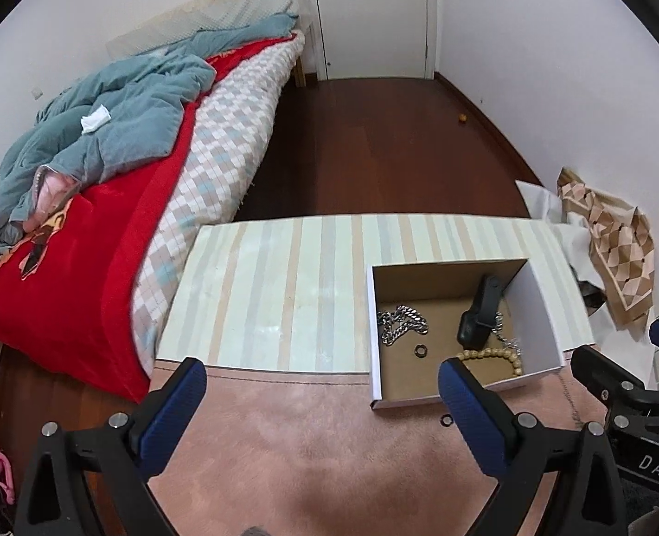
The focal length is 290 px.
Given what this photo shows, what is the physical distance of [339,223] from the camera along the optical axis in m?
0.386

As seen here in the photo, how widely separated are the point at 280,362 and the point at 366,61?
2280mm

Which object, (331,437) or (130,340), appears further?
(130,340)

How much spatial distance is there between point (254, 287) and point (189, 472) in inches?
9.16

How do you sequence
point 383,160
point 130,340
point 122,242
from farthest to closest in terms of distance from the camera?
point 383,160 → point 122,242 → point 130,340

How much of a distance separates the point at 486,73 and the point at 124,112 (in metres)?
1.700

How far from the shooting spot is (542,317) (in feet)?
0.721

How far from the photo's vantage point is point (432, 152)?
1.216 meters

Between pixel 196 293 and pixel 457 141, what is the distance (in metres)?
1.438

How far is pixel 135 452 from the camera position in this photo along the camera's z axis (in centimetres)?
5.2

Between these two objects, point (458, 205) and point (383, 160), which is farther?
point (383, 160)

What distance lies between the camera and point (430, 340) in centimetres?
28.2

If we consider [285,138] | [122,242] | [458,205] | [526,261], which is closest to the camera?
[526,261]

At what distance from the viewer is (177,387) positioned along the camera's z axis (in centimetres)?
8.1

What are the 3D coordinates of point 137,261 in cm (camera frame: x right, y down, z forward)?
(-25.5, -1.0, 31.8)

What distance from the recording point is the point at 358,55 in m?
1.722

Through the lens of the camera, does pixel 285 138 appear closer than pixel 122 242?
No

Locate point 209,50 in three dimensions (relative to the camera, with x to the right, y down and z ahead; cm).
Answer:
(-69.4, -129.9, 121.2)

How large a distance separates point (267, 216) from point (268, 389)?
85.2 cm

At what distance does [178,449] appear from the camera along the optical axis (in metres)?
0.228

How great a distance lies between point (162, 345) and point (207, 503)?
19.7 centimetres

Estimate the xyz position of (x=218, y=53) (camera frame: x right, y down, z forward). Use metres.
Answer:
(-0.610, -1.219, 1.175)

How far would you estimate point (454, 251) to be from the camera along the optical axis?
1.134 ft
